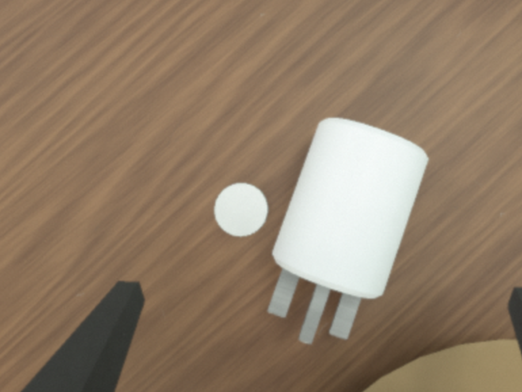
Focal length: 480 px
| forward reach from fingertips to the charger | 2.4 centimetres |
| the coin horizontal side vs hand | left |
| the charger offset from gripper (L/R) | right by 0.5 centimetres |
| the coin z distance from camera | 17.4 centimetres |
